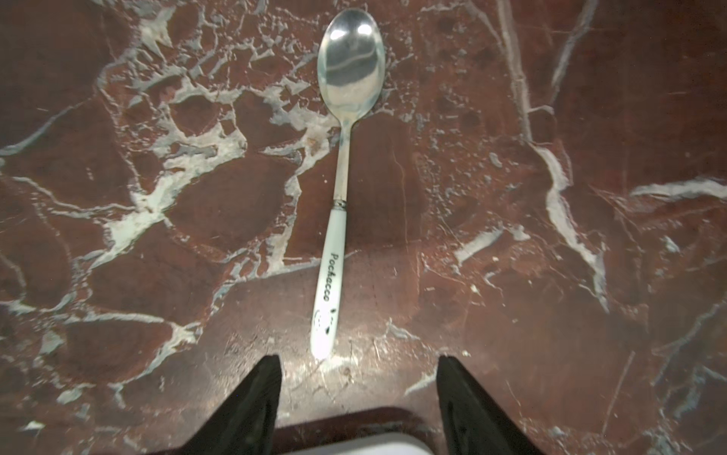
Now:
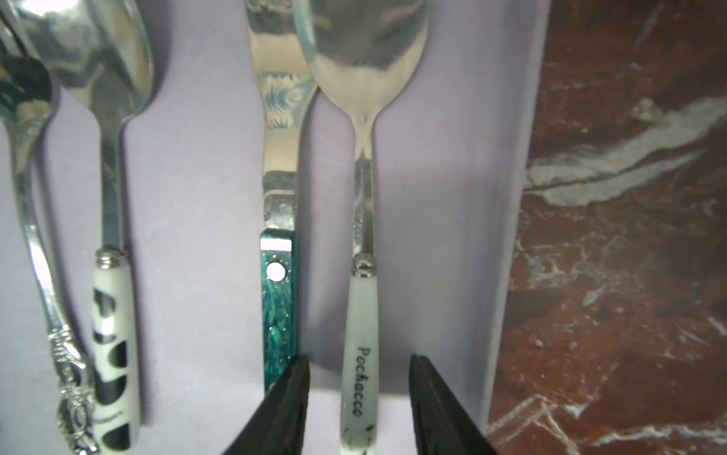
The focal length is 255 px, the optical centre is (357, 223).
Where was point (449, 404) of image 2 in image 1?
on the gripper
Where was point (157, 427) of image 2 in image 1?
out of view
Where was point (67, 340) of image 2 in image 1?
out of view
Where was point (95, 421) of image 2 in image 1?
out of view
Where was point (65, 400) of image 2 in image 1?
out of view
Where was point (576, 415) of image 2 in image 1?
out of view
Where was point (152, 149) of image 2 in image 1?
out of view
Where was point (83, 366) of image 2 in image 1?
out of view
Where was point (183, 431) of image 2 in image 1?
out of view
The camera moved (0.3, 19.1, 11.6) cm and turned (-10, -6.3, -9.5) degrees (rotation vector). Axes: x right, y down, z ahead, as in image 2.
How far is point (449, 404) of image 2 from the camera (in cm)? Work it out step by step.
In image 1: it moves with the camera, so can't triangulate
Estimated depth ≈ 7.0 cm
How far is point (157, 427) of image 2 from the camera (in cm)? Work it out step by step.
In image 1: out of view, so can't triangulate
Estimated depth ≈ 12.0 cm
